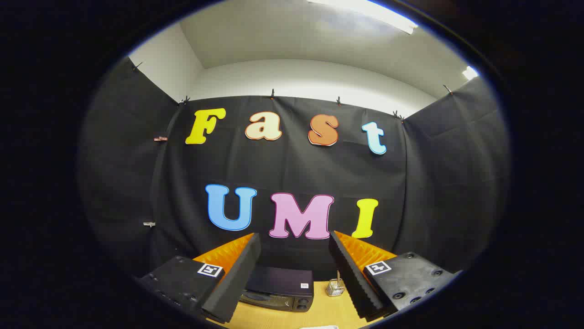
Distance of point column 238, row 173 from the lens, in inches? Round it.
Approx. 31 in.
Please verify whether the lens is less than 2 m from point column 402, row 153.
Yes.
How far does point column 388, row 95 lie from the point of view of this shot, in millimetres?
Approx. 1159 mm.
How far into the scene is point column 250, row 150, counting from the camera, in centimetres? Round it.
Approx. 83 cm.
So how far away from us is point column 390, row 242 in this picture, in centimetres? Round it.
Approx. 71 cm.
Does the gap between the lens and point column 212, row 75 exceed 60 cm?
Yes.
